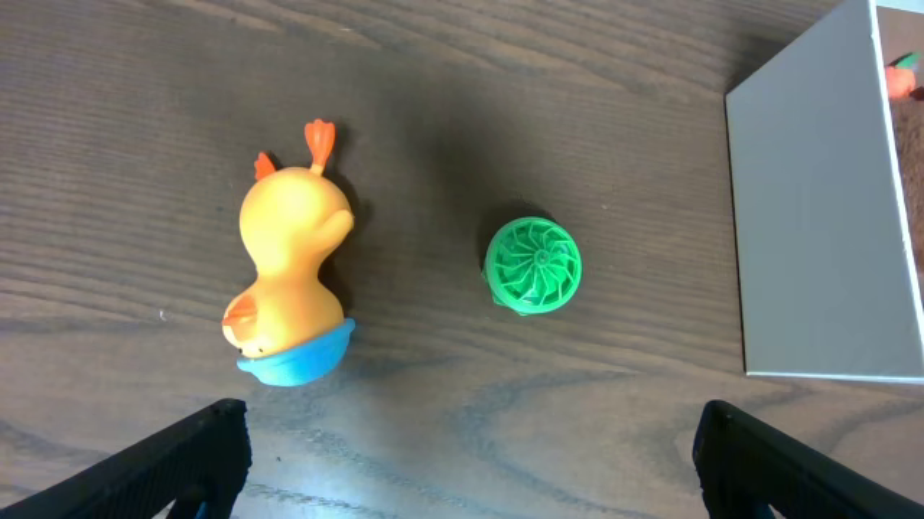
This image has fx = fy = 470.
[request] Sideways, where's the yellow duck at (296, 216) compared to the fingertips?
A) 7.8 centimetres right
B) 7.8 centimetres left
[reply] B)
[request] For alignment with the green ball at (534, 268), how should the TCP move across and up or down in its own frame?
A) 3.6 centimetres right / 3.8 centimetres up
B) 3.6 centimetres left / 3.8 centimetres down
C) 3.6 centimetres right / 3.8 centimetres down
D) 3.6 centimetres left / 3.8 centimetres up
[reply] C)
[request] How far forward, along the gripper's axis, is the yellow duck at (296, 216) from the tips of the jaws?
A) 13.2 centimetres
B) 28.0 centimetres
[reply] A)
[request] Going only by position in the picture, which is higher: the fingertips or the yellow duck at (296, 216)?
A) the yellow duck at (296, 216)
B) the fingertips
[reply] A)
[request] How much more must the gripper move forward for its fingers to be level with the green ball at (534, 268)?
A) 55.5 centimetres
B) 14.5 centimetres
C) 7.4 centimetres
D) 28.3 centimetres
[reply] B)
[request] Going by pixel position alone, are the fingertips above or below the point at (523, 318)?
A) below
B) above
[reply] A)
